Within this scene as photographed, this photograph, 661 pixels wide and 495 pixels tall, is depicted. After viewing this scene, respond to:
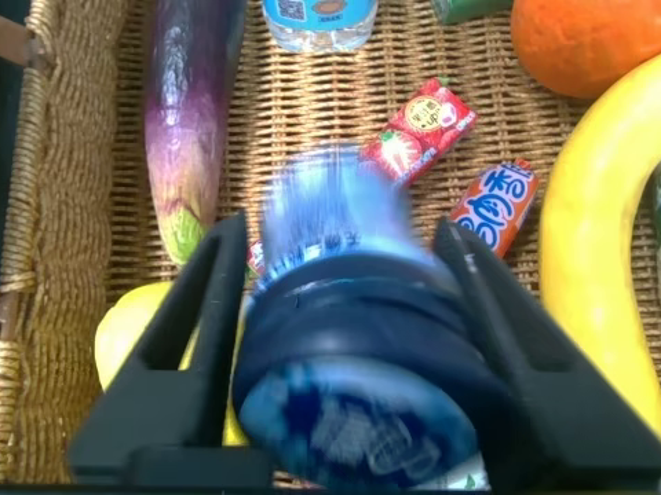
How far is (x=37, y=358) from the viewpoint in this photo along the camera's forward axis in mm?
161

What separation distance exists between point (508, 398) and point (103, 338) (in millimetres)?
151

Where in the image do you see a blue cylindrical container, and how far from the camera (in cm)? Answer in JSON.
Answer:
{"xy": [343, 359], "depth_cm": 6.6}

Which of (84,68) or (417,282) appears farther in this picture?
(84,68)

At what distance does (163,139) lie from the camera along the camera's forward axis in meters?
0.199

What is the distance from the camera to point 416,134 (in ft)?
0.683

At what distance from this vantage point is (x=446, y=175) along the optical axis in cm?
22.8

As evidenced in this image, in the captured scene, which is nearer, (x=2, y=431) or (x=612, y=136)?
(x=2, y=431)

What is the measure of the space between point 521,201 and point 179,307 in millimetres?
163

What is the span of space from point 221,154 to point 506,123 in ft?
0.477

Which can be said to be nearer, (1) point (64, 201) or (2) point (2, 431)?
(2) point (2, 431)

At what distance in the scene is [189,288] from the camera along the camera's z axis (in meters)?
0.093

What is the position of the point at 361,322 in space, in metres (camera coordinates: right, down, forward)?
(0.005, 0.012, 0.071)

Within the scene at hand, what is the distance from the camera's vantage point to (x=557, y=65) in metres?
0.200

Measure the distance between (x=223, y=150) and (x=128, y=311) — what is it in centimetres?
10.2

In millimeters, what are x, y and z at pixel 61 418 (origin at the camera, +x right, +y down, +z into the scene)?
(-109, 69, 173)

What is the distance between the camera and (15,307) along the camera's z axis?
6.09 inches

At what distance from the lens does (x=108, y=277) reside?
0.703 ft
